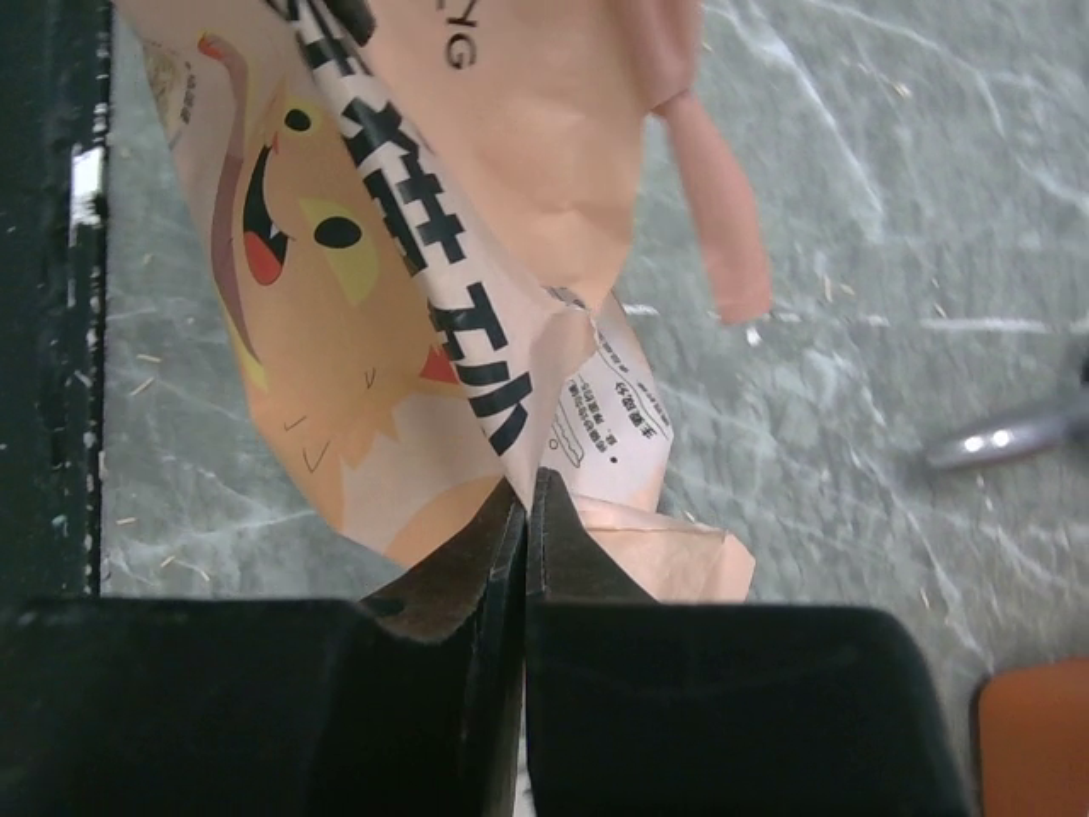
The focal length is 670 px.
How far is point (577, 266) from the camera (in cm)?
16.4
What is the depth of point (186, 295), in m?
0.255
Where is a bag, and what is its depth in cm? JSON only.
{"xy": [392, 327], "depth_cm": 15.9}
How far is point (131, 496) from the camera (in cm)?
25.2
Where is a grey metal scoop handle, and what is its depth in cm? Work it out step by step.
Position in the image: (1030, 429)
Edges: (1003, 413), (1016, 457)
Apparent size = sqrt((1016 - 1003)**2 + (457 - 413)**2) = 46 px
Physical size ~ 1.7 cm
Depth = focal length * physical size / apparent size = 670 * 1.7 / 46 = 24.8 cm
